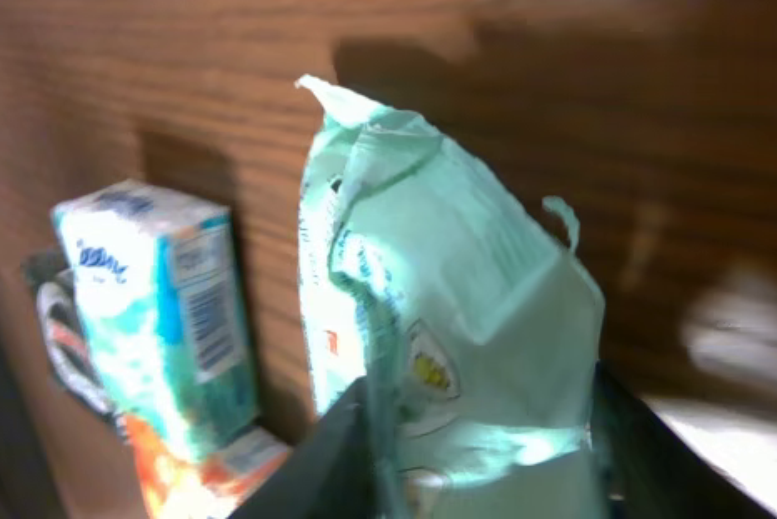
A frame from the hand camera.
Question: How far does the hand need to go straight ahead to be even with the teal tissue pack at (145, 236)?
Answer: The teal tissue pack at (145, 236): 5.0 centimeters.

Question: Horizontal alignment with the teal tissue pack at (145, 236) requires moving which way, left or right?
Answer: Should be left.

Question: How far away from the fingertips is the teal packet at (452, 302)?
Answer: approx 3.0 centimeters

